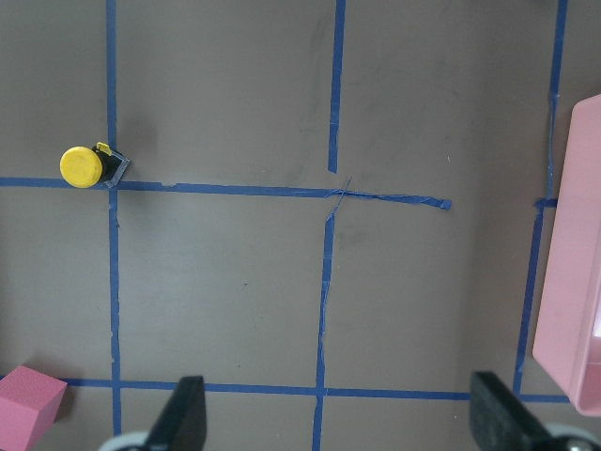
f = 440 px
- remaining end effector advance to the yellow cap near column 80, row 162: 9.8 in.
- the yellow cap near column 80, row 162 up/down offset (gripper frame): 3.6 in up.
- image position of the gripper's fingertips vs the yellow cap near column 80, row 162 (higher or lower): Lower.
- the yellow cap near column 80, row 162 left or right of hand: Left.
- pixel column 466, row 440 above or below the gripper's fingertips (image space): Below.
